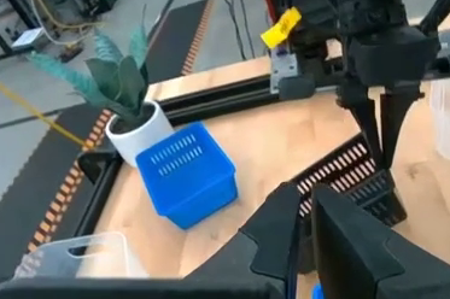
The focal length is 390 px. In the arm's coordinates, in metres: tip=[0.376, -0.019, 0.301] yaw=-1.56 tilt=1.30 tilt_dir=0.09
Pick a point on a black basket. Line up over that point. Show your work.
Black basket: at (344, 170)
Going straight down, the gripper lands: below the picture
Offset right in the picture ≈ 0.012 m
Offset up in the picture ≈ 0.238 m
Picture right, in the arm's axes = (cos(yaw), sin(yaw)) = (cos(-1.56), sin(-1.56)) = (0.011, -1.000)
Picture up, in the arm's axes = (-sin(yaw), cos(yaw)) = (1.000, 0.011)
Move = offset right × picture right + offset up × picture up = 0.012 × (0.011, -1.000) + 0.238 × (1.000, 0.011) = (0.238, -0.009) m
New position = tip + move = (0.376, -0.019) + (0.238, -0.009) = (0.614, -0.028) m
Length of the move = √(0.238² + (-0.009)²) = 0.238 m
Lined up before moving (within 0.02 m)? 0.238 ≥ 0.02, so no
